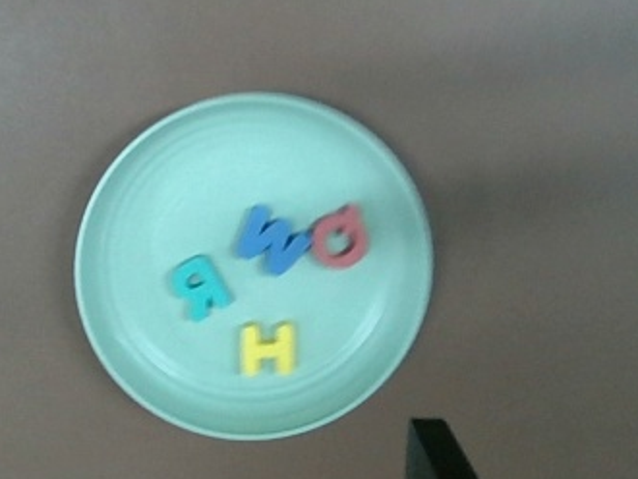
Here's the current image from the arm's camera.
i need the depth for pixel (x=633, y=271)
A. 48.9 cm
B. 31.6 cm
A

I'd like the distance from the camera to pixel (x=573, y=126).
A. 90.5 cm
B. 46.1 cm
B

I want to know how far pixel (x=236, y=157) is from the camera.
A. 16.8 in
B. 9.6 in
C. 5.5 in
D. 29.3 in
A

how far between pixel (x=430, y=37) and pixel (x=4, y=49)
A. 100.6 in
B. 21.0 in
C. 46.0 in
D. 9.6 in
D

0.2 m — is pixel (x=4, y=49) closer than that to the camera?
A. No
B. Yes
A

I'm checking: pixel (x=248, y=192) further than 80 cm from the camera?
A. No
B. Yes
A

